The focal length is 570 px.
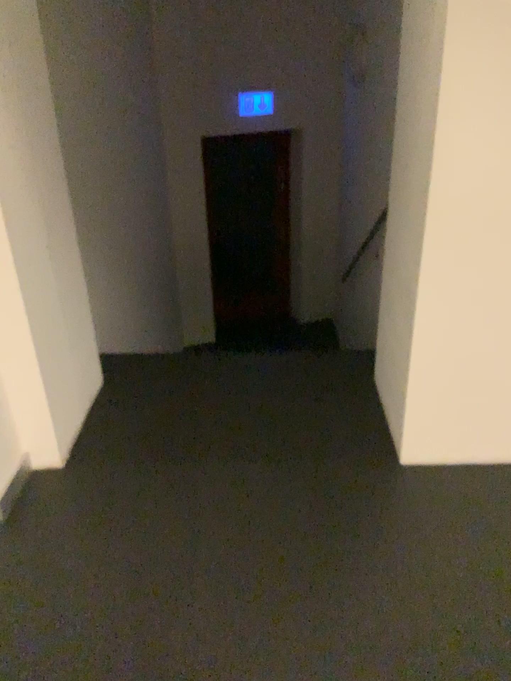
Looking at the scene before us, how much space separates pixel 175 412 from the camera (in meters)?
2.40

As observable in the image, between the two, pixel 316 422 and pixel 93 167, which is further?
pixel 93 167

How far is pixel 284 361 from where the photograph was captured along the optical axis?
9.06 ft

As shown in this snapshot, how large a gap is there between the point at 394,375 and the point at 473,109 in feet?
3.32

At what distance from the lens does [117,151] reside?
3697 mm

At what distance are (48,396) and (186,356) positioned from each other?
97cm

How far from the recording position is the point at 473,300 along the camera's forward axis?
5.82 feet

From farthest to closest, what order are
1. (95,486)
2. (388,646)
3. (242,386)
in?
(242,386)
(95,486)
(388,646)

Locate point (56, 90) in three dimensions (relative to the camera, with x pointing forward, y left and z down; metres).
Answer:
(2.15, 0.74, -0.91)

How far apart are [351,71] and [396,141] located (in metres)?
2.85

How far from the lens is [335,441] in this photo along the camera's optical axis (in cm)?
219

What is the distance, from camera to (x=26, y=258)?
5.98 ft

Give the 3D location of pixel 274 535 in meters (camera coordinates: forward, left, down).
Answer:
(1.79, -0.06, 0.63)

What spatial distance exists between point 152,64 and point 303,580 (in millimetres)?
4337

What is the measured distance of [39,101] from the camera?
194 centimetres

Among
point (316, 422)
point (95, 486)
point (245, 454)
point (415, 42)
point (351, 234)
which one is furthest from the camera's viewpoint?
point (351, 234)

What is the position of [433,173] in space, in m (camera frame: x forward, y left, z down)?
(1.59, -0.50, -0.44)

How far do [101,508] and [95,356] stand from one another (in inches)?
40.5

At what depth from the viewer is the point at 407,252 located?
197 centimetres

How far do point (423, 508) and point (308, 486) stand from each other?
0.38m

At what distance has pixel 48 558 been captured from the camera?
1.73m

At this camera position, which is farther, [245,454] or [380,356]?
[380,356]

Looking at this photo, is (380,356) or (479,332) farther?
(380,356)
